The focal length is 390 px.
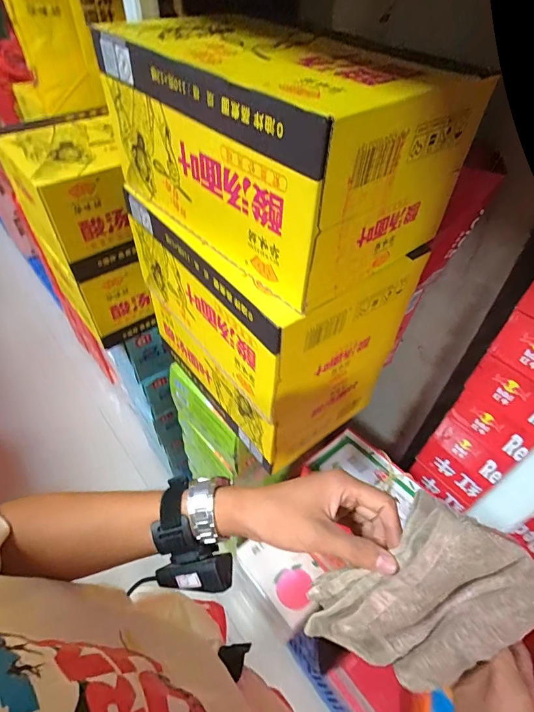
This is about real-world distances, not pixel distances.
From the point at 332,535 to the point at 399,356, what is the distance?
72.6 cm

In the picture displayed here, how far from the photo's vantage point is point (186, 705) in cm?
29.9

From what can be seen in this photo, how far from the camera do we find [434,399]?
37.93 inches

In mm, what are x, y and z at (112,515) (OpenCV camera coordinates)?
(-142, 146, 356)

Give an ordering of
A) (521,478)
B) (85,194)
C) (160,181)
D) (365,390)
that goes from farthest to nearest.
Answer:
(365,390)
(85,194)
(160,181)
(521,478)

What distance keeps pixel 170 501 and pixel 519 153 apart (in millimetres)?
655

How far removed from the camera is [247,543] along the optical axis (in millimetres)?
1152

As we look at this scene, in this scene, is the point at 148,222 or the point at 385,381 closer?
the point at 148,222

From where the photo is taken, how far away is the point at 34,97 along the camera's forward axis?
34.40 inches

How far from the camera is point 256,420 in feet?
2.12

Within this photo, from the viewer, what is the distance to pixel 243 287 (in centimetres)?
45.9

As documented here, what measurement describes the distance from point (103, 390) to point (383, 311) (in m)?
2.03

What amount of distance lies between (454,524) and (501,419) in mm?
527

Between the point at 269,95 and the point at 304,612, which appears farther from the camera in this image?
the point at 304,612

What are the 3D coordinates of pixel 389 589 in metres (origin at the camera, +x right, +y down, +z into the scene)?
(0.096, 0.185, 0.307)

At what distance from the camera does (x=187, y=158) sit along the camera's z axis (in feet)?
1.46

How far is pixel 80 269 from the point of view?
753 millimetres

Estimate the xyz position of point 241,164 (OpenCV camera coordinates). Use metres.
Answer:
(-0.025, -0.188, 0.381)

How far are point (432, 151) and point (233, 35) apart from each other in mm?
272

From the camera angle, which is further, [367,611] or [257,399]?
[257,399]

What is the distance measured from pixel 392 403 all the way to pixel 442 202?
2.198 ft

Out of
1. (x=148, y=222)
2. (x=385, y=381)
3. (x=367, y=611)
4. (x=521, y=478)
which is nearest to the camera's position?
(x=367, y=611)

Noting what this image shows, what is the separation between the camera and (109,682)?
25.7cm
